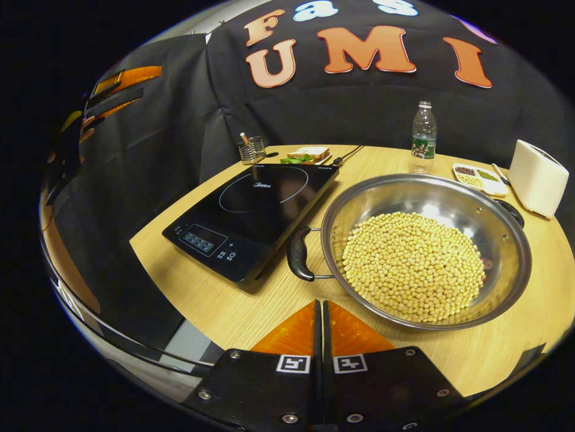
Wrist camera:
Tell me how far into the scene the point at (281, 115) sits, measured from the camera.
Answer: Around 817mm.
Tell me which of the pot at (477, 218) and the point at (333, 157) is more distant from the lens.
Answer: The more distant is the point at (333, 157).
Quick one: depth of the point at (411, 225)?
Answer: Approximately 250mm.
